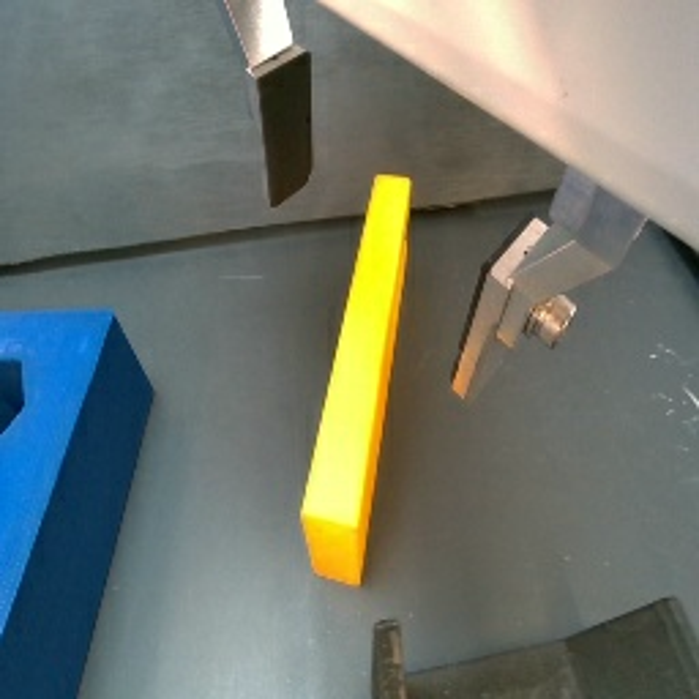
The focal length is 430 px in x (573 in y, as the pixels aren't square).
[request] Is point (55, 416) further back in the scene than point (36, 244)? True or false?
[reply] False.
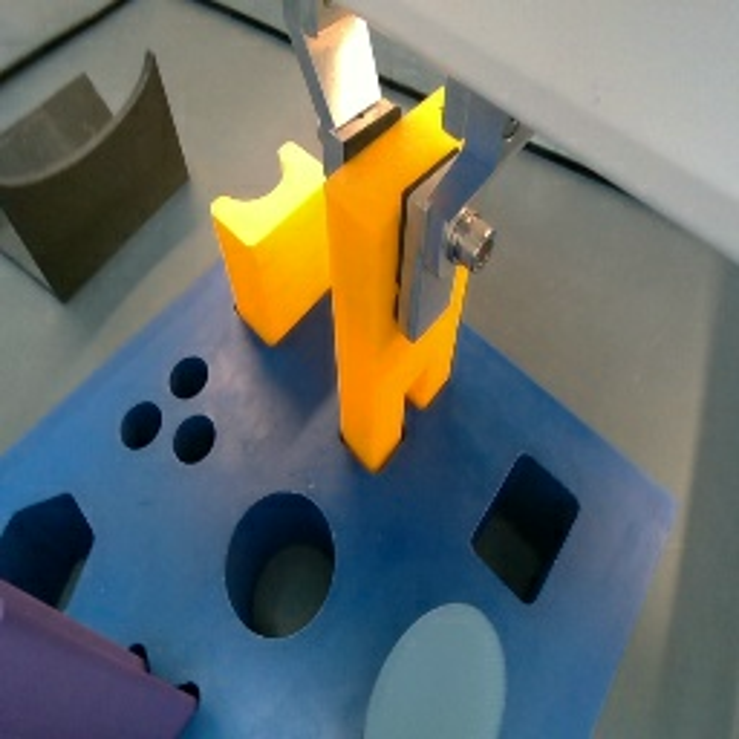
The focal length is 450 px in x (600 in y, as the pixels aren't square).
[request] Is point (249, 613) further back in the scene than point (116, 217)? True or false?
[reply] False.
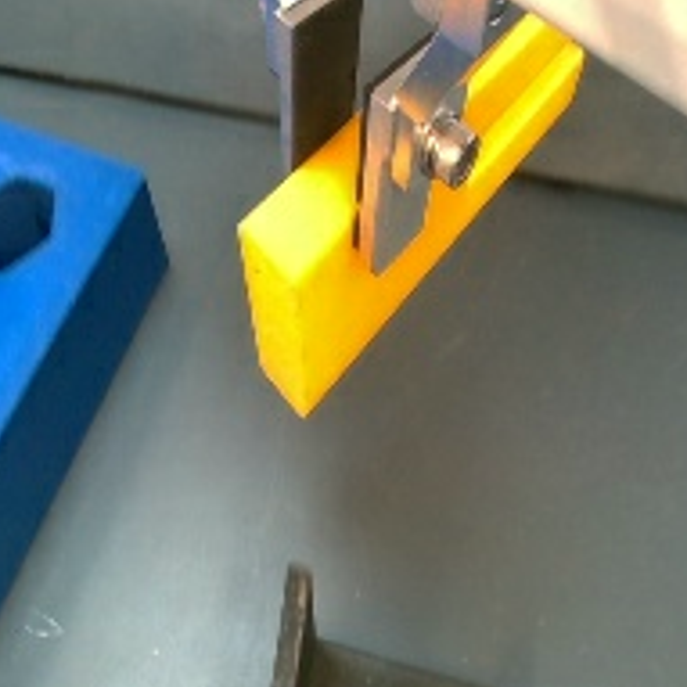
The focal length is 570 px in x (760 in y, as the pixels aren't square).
[request] Is point (588, 131) further back in the scene than point (638, 530)? True or false?
[reply] True.
